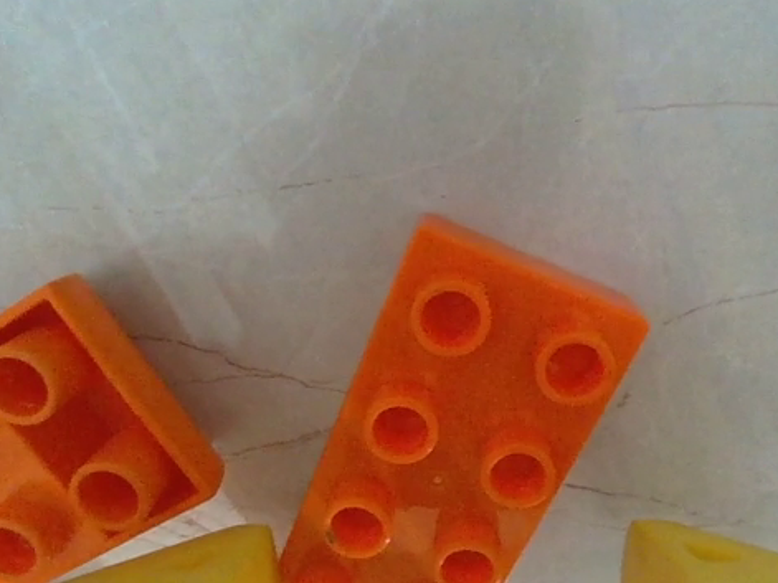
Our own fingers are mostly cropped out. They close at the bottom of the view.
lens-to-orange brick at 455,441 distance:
0.083 m
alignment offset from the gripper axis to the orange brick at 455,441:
0.001 m right, then 0.021 m up
